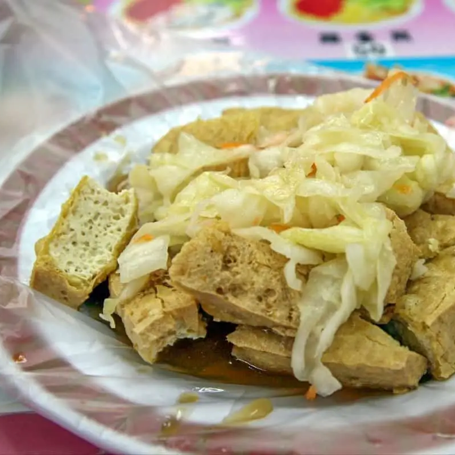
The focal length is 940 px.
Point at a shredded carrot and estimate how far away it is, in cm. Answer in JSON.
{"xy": [387, 85], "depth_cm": 29.9}
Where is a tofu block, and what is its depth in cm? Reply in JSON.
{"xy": [340, 358], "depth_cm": 24.4}
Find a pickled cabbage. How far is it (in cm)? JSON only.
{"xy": [310, 203], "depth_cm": 25.5}
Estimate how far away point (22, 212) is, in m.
0.297
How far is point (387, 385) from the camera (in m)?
0.248
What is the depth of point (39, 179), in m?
0.308
